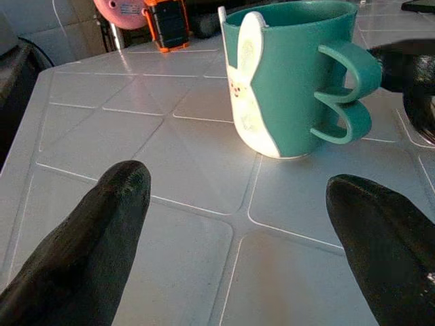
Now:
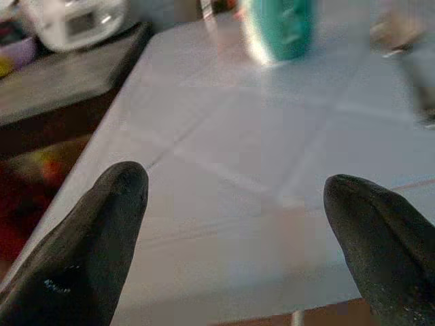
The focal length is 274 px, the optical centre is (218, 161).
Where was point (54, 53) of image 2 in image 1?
out of view
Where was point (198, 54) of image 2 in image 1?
[131, 118]
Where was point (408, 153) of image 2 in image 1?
out of view
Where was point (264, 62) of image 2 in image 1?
[273, 155]
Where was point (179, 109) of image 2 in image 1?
[145, 284]
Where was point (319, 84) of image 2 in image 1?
hidden
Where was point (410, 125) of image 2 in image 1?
out of view
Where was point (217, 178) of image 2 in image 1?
out of view
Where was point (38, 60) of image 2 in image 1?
out of view
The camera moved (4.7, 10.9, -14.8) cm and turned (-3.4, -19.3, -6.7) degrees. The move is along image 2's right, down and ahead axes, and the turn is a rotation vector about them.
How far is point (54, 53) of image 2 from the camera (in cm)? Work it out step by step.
In image 1: out of view, so can't triangulate
Depth ≈ 93.4 cm
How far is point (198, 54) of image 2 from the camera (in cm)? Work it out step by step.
In image 1: (131, 118)
Lens distortion: small
With the camera's turn undone = (131, 118) rotated by (3.4, 19.3, 6.7) degrees = (232, 99)
Parallax in y = 99 − 54 = 45 px
Pixels from centre = 99 − 161 = -62 px
Depth = (focal length × move down − pixels from centre × move ahead) ÷ parallax = (274 × 10.9 − (-62) × (-14.8)) ÷ 45 = (2986.6 − 917.6) ÷ 45 = 2069 ÷ 45 = 46.0 cm
